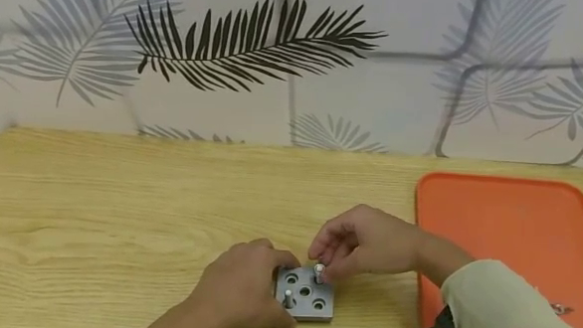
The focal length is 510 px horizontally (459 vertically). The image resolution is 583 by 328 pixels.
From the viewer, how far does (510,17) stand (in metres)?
0.485

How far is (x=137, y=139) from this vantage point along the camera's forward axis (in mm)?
729

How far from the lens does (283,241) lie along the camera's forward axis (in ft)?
1.952

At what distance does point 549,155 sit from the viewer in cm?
64.8

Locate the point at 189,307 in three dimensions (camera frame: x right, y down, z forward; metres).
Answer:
(-0.082, 0.129, 0.437)

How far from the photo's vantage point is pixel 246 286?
17.90 inches

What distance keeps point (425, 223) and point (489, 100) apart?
181 millimetres

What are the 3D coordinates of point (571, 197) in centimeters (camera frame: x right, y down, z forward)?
(35.2, 4.7, 61.1)

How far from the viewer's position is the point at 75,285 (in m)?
0.581

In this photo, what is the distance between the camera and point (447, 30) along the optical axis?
50.7cm

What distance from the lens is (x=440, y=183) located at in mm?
641

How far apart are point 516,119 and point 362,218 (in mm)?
271

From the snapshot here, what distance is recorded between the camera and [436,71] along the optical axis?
552mm

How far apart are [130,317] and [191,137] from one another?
0.271 metres

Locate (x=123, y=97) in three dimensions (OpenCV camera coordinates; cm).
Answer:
(-20.2, -9.0, 65.3)

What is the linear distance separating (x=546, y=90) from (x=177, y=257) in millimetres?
471
